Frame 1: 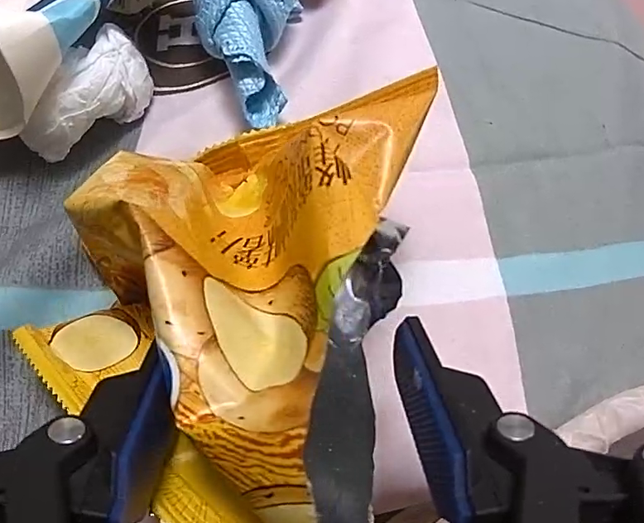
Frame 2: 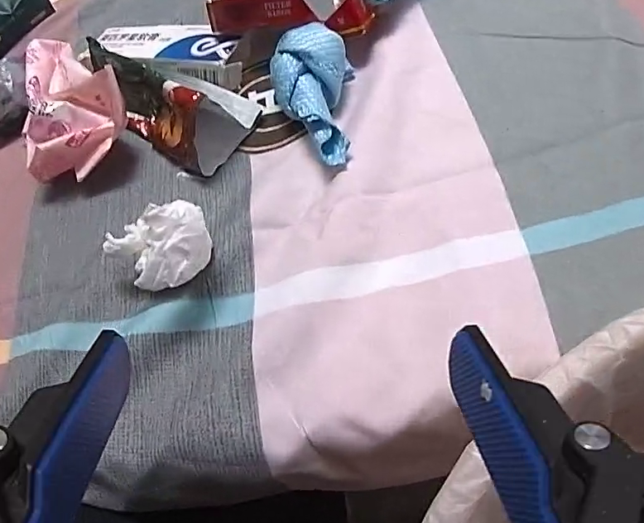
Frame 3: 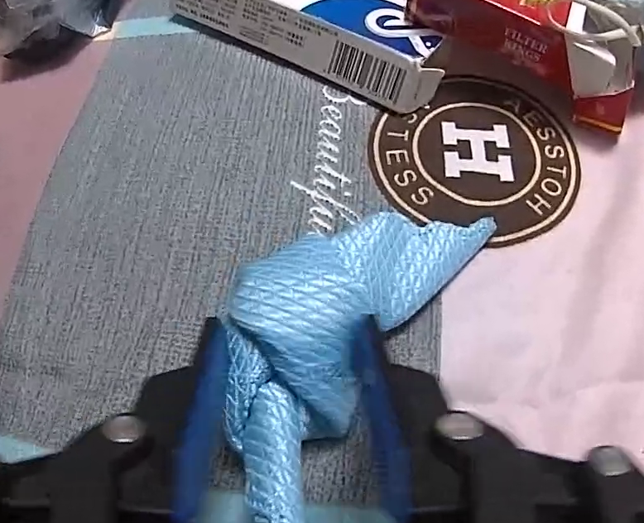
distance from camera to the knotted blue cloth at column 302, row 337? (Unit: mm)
The camera is 125 mm from the knotted blue cloth at column 302, row 337.
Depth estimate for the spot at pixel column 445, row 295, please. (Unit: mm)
Approximately 156 mm.
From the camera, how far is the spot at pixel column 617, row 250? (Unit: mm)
The camera is 158 mm from the spot at pixel column 617, row 250.
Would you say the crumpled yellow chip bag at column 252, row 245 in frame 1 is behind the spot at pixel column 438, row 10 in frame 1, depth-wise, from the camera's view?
No.
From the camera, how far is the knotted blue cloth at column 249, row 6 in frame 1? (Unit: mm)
Somewhere near 182 mm.
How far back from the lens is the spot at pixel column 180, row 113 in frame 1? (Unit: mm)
Roughly 189 mm.
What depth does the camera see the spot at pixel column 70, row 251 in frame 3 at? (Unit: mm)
170 mm, roughly.
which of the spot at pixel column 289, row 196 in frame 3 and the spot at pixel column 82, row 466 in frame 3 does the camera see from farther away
It would be the spot at pixel column 289, row 196 in frame 3.
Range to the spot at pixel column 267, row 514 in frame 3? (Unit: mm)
107 mm.
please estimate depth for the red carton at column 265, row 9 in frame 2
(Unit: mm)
The depth is 284 mm.
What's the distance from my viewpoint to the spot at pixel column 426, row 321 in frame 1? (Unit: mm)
Around 165 mm.
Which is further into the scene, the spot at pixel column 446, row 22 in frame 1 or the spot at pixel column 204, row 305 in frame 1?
The more distant is the spot at pixel column 446, row 22 in frame 1.
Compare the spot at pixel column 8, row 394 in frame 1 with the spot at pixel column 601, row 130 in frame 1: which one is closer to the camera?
the spot at pixel column 8, row 394 in frame 1
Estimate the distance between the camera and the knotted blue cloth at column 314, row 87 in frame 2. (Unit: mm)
Approximately 261 mm.
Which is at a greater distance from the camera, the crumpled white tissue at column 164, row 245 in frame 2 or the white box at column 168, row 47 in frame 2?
That's the white box.
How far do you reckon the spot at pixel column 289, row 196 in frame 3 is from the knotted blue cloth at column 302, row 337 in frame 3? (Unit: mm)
It comes to 67 mm.
